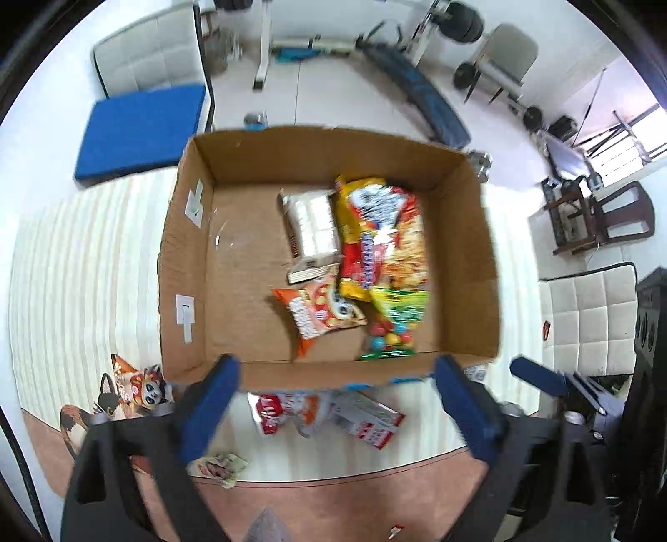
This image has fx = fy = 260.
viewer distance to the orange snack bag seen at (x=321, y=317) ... 27.2 centimetres
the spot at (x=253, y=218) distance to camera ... 28.4 centimetres
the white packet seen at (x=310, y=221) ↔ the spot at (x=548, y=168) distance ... 198.3 centimetres
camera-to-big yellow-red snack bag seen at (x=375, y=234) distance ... 28.1 centimetres
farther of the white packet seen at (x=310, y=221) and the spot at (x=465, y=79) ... the spot at (x=465, y=79)
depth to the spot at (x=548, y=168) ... 130.0 centimetres
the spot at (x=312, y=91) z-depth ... 103.1 centimetres
